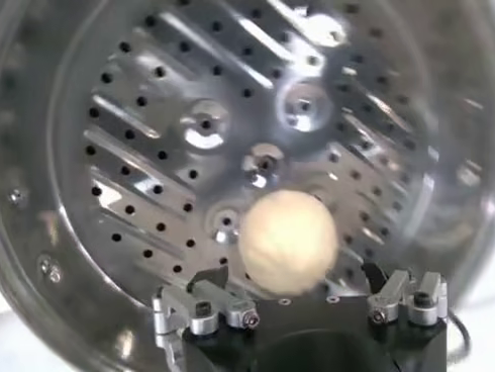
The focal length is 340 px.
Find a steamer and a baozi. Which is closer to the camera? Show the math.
Steamer: pixel (14, 153), depth ≈ 17.2 cm
Baozi: pixel (287, 244), depth ≈ 21.7 cm
Comparison: 17.2 < 21.7
Closer to the camera: steamer
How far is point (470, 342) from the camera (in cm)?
48.0
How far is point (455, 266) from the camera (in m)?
0.250
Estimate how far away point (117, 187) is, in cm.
22.6
